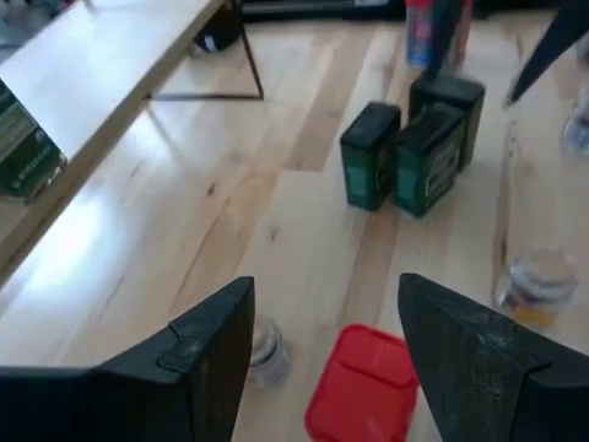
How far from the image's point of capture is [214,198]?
0.43 meters

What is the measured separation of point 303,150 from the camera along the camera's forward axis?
1.475 ft

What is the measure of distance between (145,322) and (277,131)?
0.856 ft

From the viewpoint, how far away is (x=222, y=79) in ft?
1.91

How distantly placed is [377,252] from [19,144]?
27.2cm

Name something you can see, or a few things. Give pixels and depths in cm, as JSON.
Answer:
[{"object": "red tin", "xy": [363, 383], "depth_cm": 20.4}]

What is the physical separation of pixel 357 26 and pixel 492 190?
363 mm

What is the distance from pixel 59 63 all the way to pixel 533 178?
17.88 inches

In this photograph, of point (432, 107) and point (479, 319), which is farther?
point (432, 107)

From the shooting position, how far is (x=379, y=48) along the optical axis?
21.67 inches

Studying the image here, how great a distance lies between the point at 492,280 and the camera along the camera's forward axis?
313mm

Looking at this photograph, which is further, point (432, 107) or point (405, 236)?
point (405, 236)

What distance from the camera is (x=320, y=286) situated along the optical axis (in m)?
0.34

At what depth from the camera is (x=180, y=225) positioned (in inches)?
16.24

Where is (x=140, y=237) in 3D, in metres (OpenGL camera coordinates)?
(-0.162, -0.017, -0.414)

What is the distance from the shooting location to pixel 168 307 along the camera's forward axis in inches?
13.86

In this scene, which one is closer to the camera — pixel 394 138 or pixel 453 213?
pixel 394 138

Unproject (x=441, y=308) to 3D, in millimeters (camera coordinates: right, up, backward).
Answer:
(30, -18, -82)
